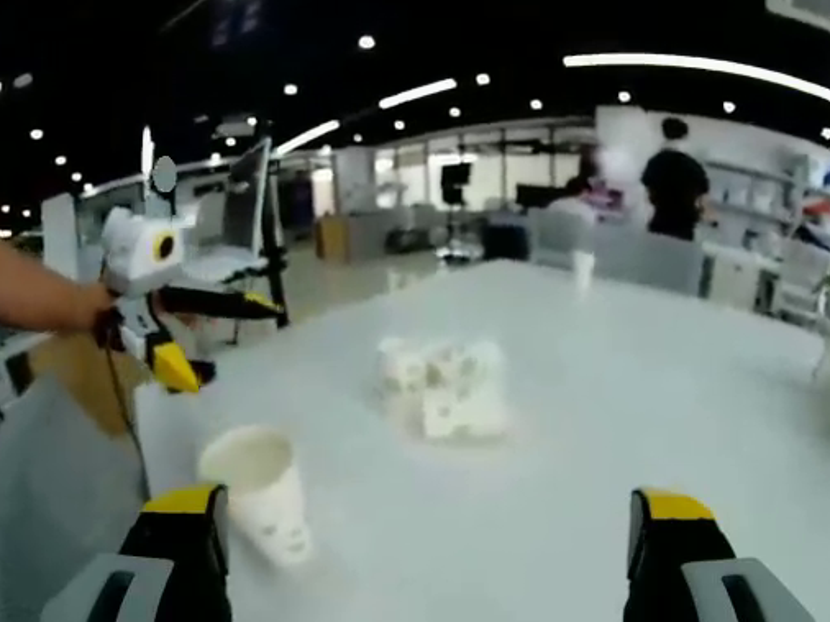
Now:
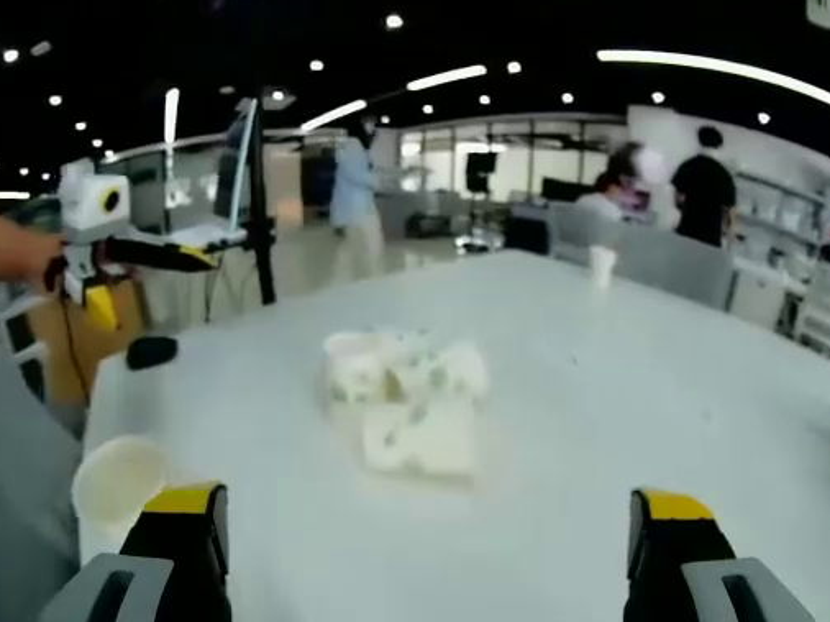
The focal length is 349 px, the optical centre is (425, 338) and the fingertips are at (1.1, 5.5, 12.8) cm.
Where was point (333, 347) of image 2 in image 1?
[386, 347]
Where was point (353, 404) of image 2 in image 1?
[405, 393]
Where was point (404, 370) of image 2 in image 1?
[441, 362]
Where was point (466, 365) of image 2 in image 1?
[490, 354]
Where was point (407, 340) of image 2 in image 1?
[433, 342]
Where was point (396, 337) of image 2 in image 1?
[423, 340]
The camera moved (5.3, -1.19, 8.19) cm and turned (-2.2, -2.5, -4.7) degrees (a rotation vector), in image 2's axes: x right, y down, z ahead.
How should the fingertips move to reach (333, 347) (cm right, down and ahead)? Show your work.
Match in image 1: (386, 347)
Lens distortion: small
With the camera's turn undone = (386, 347) rotated by (2.2, 2.5, 4.7) degrees = (401, 331)
Parallax in x = 401 - 333 = 68 px
Pixels from centre = 401 - 425 = -24 px
Depth = (focal length * move right - pixels from centre * move ahead) / parallax = (349 * 5.3 - (-24) * 8.19) / 68 = (1849.7 - (-196.56)) / 68 = 2046.26 / 68 = 30.1 cm
Right of the camera ≈ -8.1 cm
Down from the camera ≈ 0.7 cm
From the fingertips = (right, down, depth) - fingertips = (-8.1, 0.7, 30.1) - (1.1, 5.5, 12.8) = (-9.2, -4.8, 17.3) cm
Between the fingers? no
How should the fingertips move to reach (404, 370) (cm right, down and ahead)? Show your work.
Match in image 1: (441, 362)
Lens distortion: small
With the camera's turn undone = (441, 362) rotated by (2.2, 2.5, 4.7) degrees = (455, 350)
Parallax in x = 455 - 404 = 51 px
Pixels from centre = 455 - 425 = 30 px
Depth = (focal length * move right - pixels from centre * move ahead) / parallax = (349 * 5.3 - 30 * 8.19) / 51 = (1849.7 - 245.7) / 51 = 1604 / 51 = 31.5 cm
Right of the camera = (x - centre x) * depth / focal length = (404 - 425) * 31.5 / 349 = -1.9 cm
Down from the camera = (y - centre y) * depth / focal length = (370 - 338) * 31.5 / 349 = 2.9 cm
From the fingertips = (right, down, depth) - fingertips = (-1.9, 2.9, 31.5) - (1.1, 5.5, 12.8) = (-3.0, -2.6, 18.7) cm
Between the fingers? no
